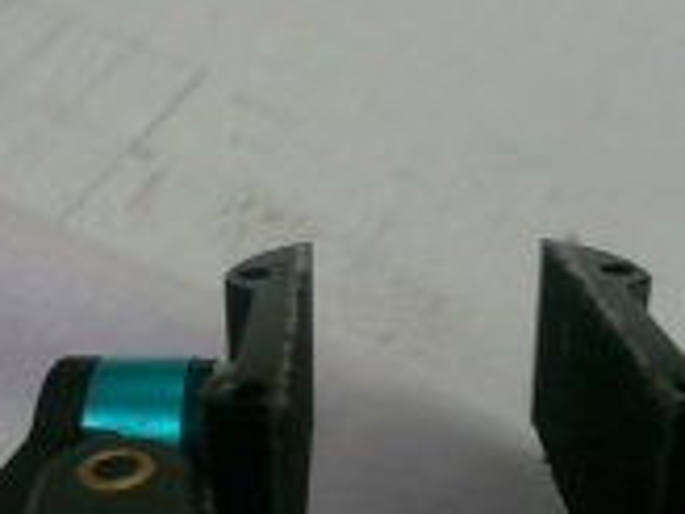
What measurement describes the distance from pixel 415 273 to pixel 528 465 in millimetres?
39

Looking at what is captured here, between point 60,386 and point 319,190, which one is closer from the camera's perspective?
point 60,386

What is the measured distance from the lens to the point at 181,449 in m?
0.08

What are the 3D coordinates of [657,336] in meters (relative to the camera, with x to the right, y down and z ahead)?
(0.028, 0.007, 0.081)

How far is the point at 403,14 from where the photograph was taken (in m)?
0.20

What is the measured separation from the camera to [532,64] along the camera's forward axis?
18.2cm

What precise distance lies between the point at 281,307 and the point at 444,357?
63 millimetres

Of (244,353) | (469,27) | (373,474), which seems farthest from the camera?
(469,27)

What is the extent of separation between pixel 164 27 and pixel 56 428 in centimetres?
13.9

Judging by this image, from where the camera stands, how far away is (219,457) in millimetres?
73

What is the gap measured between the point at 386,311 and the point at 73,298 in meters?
0.06

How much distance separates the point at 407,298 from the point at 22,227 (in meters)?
0.07

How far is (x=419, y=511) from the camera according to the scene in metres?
0.13

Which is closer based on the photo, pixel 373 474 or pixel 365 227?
pixel 373 474

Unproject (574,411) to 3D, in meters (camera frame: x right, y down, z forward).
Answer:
(0.024, 0.016, 0.092)

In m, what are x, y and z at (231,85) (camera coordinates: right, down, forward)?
(-0.023, -0.035, 0.187)

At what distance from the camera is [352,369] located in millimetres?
145

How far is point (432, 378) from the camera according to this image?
0.469 ft

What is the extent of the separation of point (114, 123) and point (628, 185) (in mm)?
100

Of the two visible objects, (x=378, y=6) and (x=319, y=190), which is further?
(x=378, y=6)

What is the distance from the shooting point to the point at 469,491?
0.13 metres

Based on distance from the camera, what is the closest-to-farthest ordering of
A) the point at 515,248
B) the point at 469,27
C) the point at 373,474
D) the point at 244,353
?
the point at 244,353 → the point at 373,474 → the point at 515,248 → the point at 469,27

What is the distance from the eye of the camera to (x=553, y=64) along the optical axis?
0.596 ft
